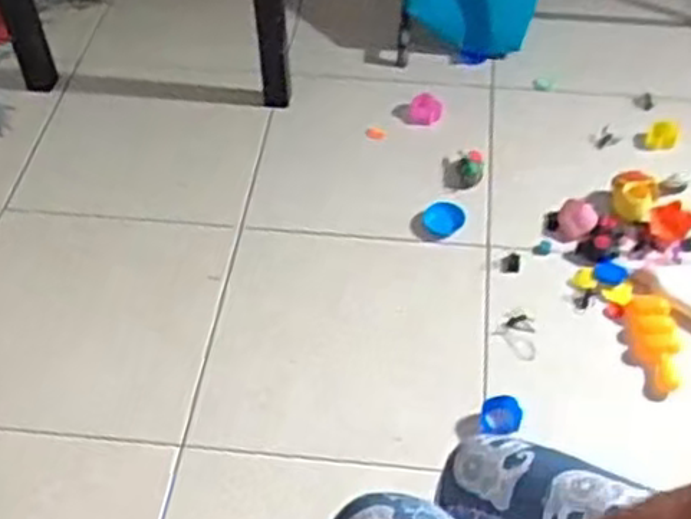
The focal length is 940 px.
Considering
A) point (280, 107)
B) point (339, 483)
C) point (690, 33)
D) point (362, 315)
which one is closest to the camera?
point (339, 483)

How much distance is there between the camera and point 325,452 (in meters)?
1.280

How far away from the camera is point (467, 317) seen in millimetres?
1430

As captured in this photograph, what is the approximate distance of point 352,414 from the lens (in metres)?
1.302

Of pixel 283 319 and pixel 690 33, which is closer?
pixel 283 319

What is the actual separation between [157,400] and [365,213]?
594mm

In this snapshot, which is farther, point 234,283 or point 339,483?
point 234,283

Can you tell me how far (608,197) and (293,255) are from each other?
55.3cm

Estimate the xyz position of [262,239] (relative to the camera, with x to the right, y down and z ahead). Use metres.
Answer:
(-0.133, -0.032, 1.500)

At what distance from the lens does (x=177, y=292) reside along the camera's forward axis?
1439 millimetres

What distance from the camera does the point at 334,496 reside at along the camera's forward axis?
1.247m

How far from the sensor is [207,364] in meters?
1.310

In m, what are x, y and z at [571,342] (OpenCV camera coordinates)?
(0.338, 0.125, 1.408)

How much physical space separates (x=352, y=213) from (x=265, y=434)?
0.637 metres

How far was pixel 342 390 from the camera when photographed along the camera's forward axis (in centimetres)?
131.4

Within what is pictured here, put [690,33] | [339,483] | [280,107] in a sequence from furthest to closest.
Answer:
1. [690,33]
2. [280,107]
3. [339,483]

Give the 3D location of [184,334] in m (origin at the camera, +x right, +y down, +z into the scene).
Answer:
(-0.240, 0.111, 1.414)

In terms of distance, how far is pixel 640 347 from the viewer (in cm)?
138.1

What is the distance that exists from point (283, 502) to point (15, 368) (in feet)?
1.418

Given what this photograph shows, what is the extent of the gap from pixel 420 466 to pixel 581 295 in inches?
15.36

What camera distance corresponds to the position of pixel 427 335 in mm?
1385

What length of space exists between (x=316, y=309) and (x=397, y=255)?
6.92 inches
